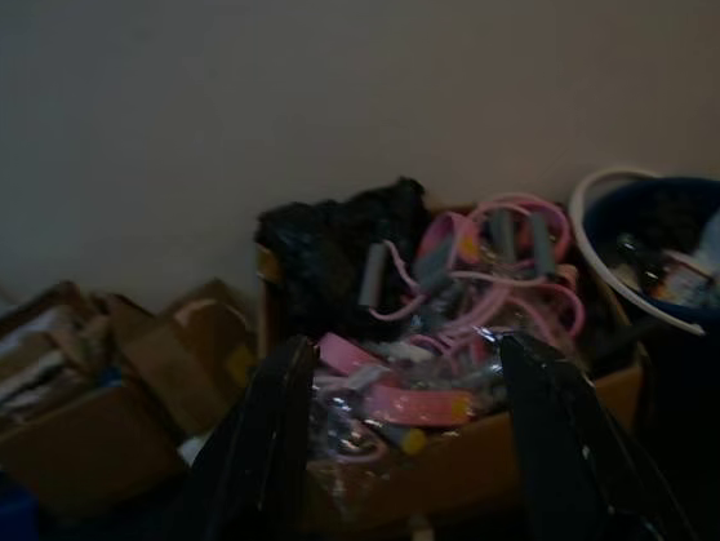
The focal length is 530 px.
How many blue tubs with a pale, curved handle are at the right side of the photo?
There is one blue tub there.

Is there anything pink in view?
Yes, there are pink items in view.

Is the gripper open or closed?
It is open.

Let me know the depth of the black bag located at 332,239. [millimeters]
roughly 812 mm

